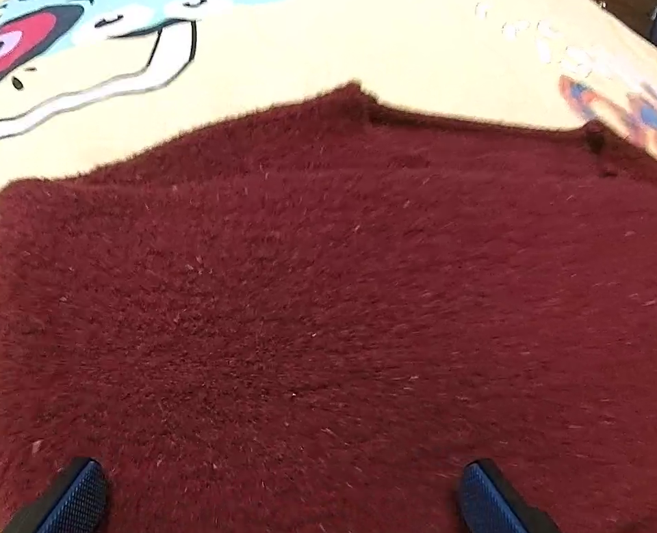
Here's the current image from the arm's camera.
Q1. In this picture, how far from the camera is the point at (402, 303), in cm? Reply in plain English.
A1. It's roughly 14.1 cm from the lens.

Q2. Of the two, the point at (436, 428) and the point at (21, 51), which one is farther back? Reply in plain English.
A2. It's the point at (21, 51).

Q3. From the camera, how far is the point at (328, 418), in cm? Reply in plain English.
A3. Approximately 11.9 cm.

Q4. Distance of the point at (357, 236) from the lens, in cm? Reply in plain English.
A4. Roughly 15.3 cm.

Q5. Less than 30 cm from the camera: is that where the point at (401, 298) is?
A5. yes

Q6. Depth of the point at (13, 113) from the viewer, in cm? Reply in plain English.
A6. That's 24.7 cm.

